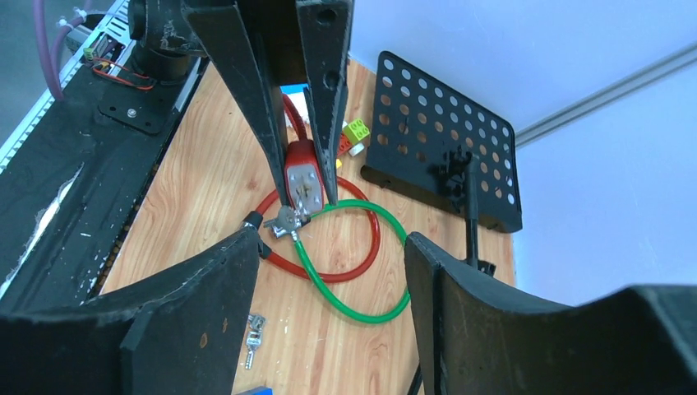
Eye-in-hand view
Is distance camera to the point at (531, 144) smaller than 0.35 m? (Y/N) N
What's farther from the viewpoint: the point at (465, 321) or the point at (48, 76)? The point at (48, 76)
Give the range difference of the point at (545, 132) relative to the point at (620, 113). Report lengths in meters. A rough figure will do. Around 0.13 m
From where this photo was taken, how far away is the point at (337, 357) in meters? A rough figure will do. Around 0.47 m
